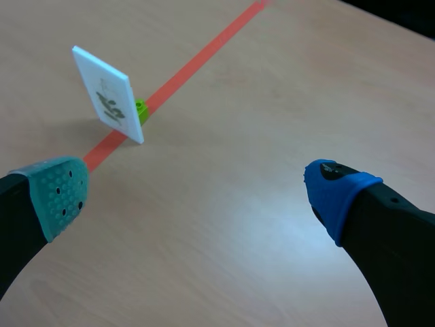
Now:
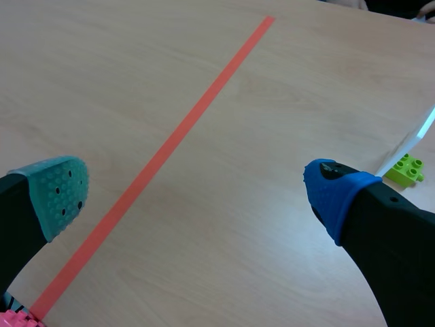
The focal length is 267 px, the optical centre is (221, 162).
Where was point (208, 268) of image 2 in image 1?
[149, 286]
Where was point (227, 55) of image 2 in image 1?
[207, 35]
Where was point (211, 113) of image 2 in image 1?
[180, 99]
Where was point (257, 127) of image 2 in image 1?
[231, 123]
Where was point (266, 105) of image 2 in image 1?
[243, 99]
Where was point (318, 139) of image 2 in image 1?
[296, 147]
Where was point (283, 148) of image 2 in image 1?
[257, 151]
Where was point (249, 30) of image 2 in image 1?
[236, 12]
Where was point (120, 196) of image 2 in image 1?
hidden
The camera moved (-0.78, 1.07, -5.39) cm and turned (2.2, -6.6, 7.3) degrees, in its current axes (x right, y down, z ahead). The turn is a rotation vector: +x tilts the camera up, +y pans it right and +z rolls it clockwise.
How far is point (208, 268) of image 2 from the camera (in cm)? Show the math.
Match in image 1: (149, 286)
Lens distortion: small
Without the rotation = (149, 286) rotated by (-2.2, 6.6, -7.3) degrees = (197, 302)
Shift in y = 302 - 268 = 34 px
Pixels from centre = 302 - 162 = 140 px
Depth = (focal length * move down - pixels from centre * move ahead) / shift = (267 * 1.07 - 140 * (-5.39)) / 34 = (285.69 - (-754.6)) / 34 = 1040.29 / 34 = 30.6 cm
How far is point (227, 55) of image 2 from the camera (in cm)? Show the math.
Match in image 1: (207, 35)
Lens distortion: small
Without the rotation = (207, 35) rotated by (-2.2, 6.6, -7.3) degrees = (223, 48)
Shift in y = 48 - 55 = -7 px, too small to triangulate
Depth by eye: about 48.6 cm
